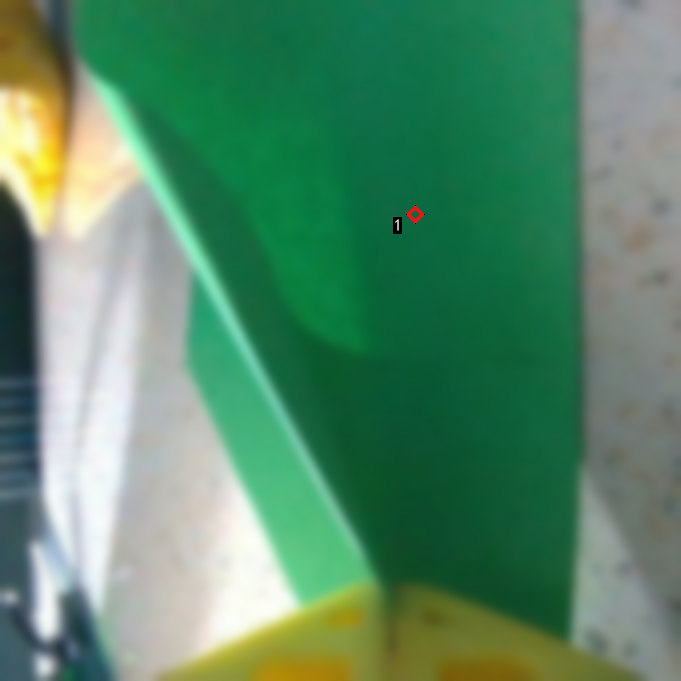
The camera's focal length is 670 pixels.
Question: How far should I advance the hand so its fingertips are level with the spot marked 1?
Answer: 0.025 m.

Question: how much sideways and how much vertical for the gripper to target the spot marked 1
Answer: 0.003 m to the right, 0.051 m up.

